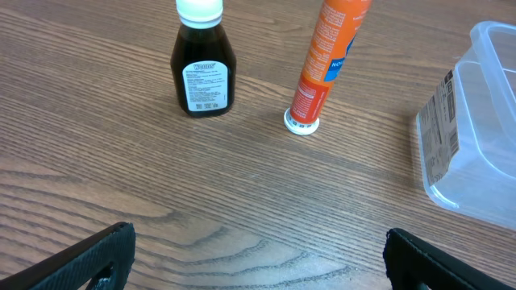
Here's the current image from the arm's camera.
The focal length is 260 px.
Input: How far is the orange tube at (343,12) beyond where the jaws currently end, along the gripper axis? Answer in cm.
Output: 10.1 centimeters
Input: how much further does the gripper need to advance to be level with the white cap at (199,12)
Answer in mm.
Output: 116 millimeters
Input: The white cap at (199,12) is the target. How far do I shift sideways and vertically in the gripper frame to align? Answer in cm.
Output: left: 3.8 centimeters, then up: 7.6 centimeters
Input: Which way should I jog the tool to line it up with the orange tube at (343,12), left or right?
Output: right
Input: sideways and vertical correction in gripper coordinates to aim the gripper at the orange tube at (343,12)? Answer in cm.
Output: right: 5.0 centimeters, then up: 7.5 centimeters
